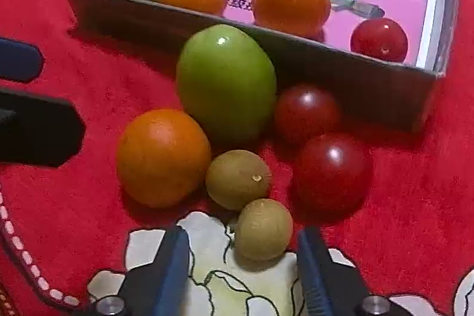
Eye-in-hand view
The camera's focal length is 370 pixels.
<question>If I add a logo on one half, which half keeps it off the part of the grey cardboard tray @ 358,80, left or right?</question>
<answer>left</answer>
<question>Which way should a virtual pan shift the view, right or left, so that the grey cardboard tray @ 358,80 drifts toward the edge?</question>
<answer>left</answer>
